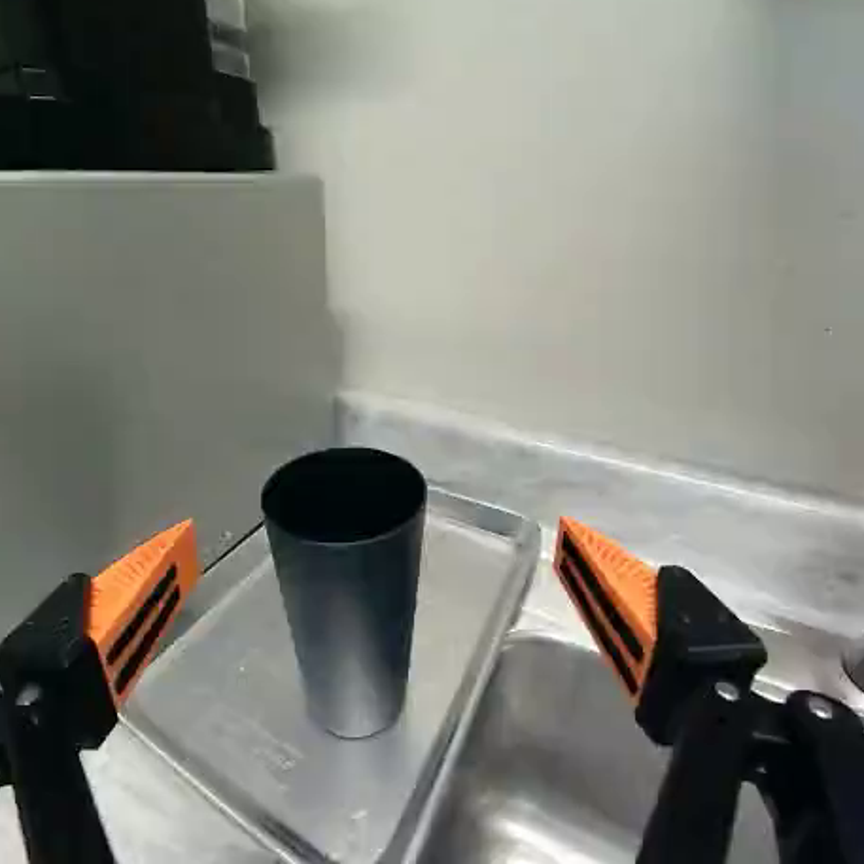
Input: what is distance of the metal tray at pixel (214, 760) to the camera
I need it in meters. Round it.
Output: Looks like 0.27 m.
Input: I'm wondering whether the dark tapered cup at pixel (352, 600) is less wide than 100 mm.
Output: Yes.
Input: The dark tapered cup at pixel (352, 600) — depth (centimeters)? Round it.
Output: Looks like 22 cm.
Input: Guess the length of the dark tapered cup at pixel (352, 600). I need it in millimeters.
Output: Best guess, 182 mm.
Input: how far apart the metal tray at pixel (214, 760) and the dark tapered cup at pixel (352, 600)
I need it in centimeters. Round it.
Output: That's roughly 16 cm.
